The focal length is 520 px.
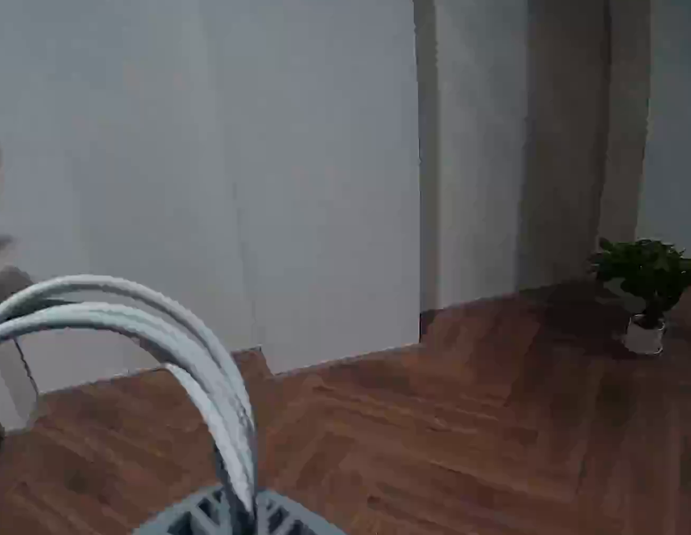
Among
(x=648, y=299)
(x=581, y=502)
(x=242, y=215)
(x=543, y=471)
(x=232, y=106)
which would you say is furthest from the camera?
(x=648, y=299)

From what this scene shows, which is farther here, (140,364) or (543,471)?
(140,364)

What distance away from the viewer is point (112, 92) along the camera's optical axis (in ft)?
4.487

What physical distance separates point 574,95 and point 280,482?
1.561m

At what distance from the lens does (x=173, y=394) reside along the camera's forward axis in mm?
1507

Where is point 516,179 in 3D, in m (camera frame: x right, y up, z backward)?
(0.582, 0.301, -1.857)

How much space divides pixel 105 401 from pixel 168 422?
26.8cm

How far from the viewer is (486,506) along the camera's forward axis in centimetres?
107.3

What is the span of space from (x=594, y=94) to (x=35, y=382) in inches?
84.02

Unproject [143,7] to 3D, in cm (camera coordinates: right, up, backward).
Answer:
(-51.4, 70.7, -132.6)

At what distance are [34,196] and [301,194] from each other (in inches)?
30.61

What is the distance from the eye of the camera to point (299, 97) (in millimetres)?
1348

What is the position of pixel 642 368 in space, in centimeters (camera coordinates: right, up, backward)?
(86.8, -27.5, -151.3)

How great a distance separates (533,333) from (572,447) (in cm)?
54.5

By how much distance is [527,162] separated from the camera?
184.9 cm

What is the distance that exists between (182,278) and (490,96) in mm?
1129

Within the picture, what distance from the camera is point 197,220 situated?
155.6 cm

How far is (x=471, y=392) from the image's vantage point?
1.449 meters

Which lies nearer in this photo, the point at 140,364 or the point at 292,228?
the point at 292,228

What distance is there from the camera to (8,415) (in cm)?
135.5

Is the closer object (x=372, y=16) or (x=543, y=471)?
(x=543, y=471)

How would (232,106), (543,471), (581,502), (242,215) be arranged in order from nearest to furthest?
1. (581,502)
2. (543,471)
3. (232,106)
4. (242,215)

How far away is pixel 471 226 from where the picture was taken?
6.114 ft
